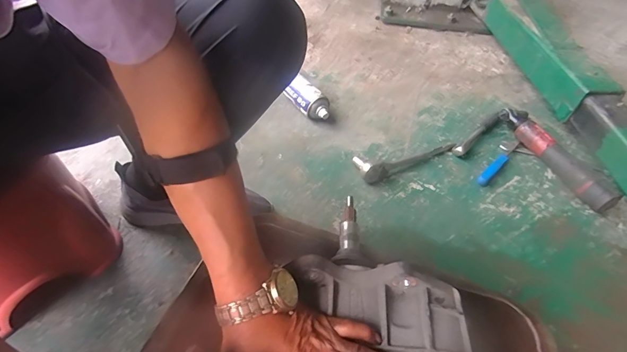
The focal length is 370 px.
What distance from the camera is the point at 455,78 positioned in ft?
3.257

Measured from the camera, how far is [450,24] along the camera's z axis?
117.6 centimetres

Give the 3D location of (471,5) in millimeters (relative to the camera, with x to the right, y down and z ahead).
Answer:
(501, -540, 1163)

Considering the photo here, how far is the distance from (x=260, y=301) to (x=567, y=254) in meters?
0.571

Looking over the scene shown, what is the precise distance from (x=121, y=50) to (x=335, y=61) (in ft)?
2.731

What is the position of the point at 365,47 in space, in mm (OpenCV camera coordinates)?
(158, -390, 1119)

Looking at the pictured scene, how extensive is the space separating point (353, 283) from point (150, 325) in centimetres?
32.5

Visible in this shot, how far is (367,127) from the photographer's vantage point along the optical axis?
2.792ft

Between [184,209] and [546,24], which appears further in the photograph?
[546,24]

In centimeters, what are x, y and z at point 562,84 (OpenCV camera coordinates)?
(55.8, -20.6, 82.3)

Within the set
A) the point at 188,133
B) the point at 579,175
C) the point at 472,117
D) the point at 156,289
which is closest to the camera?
the point at 188,133

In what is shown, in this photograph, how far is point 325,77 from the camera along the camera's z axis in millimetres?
971

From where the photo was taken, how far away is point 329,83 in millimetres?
958

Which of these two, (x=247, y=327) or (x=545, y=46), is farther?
(x=545, y=46)

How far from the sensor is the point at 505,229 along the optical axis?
2.150 feet

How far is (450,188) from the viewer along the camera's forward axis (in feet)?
2.378

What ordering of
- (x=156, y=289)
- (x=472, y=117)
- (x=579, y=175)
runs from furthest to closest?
1. (x=472, y=117)
2. (x=579, y=175)
3. (x=156, y=289)

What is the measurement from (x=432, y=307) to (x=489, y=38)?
0.993 m

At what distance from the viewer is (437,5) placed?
3.935 ft

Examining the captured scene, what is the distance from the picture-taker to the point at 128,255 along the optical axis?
1.990 ft

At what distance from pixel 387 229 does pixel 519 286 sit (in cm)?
22.3

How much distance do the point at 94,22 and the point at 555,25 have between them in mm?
1011

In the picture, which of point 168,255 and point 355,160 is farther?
point 355,160
